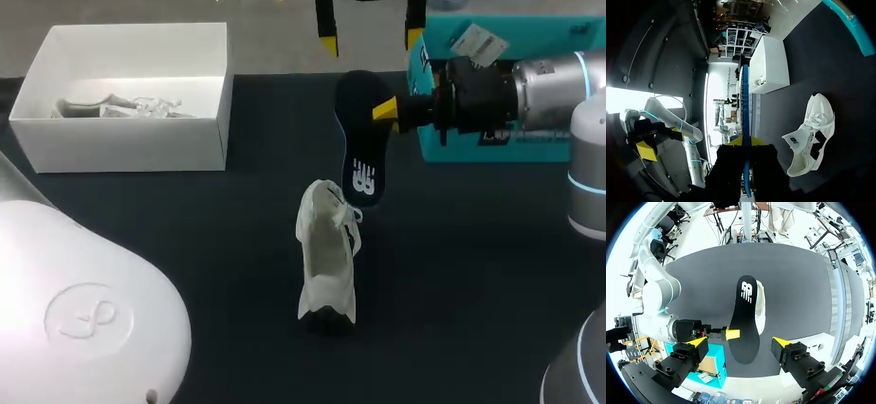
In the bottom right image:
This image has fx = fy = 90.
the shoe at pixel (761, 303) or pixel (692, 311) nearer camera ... the shoe at pixel (761, 303)
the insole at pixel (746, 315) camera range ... 233 mm
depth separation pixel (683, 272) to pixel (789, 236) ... 616 mm
